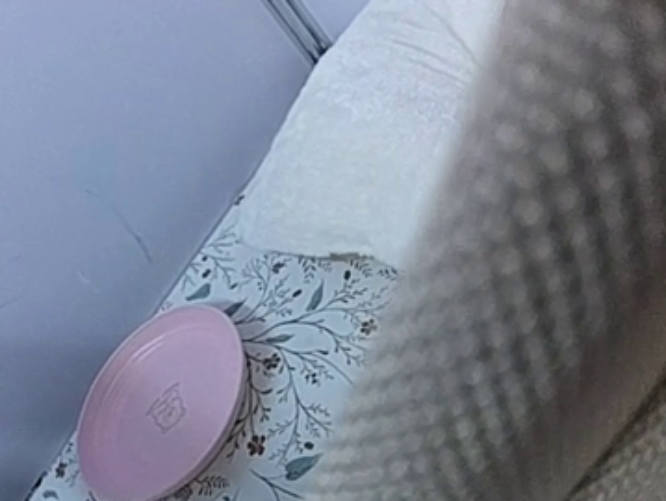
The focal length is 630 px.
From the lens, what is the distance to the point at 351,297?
519mm

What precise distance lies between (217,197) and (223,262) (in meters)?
0.163

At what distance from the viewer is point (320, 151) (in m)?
0.469

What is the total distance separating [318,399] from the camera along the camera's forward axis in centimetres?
47.1

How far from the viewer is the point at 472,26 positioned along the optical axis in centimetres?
50.5

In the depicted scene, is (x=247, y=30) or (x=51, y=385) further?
(x=247, y=30)

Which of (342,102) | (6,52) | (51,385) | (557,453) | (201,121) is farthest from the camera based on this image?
(201,121)

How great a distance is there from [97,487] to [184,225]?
1.139 ft

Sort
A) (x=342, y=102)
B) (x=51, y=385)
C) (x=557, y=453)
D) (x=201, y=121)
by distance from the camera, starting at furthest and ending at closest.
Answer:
(x=201, y=121), (x=51, y=385), (x=342, y=102), (x=557, y=453)

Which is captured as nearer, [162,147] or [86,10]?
[86,10]

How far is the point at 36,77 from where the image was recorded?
59.6 cm

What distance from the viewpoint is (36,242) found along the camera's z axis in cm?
62.5

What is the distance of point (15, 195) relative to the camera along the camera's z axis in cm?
60.2

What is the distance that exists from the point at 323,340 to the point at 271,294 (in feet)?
0.293

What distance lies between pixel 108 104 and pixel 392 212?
0.393m

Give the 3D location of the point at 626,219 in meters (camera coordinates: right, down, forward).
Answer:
(0.022, -0.003, 0.043)

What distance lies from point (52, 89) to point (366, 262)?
37.7cm

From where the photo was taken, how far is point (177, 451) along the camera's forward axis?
504 millimetres

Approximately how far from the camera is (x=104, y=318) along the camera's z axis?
698 millimetres

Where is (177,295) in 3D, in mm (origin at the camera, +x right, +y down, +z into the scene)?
(-164, 47, 654)

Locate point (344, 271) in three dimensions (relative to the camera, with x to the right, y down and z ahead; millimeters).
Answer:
(9, 18, 544)

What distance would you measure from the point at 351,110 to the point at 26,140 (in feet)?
1.166

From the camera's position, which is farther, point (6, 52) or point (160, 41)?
point (160, 41)
